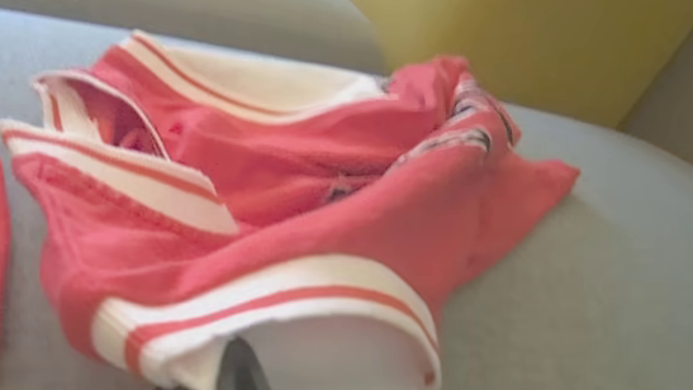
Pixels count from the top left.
1. In terms of distance to the camera, which is greater: the point at (x=663, y=33) or the point at (x=489, y=226)?
point at (x=663, y=33)
2. How far into the scene is the point at (x=284, y=37), counting from the camera? In inches, please. Digits only.
29.3
3. For the point at (x=379, y=42) and the point at (x=46, y=113), which is farther from the camera?
point at (x=379, y=42)
4. What's the range from the camera to the point at (x=383, y=19)? In inches, please. Digits only.
36.0
5. what's the real distance the point at (x=46, y=113) to the point at (x=489, y=226)
In inches, please. Digits only.
8.8
6. How far off is the point at (x=689, y=85) from whoever took this picture? In inches, please. Digits only.
35.3
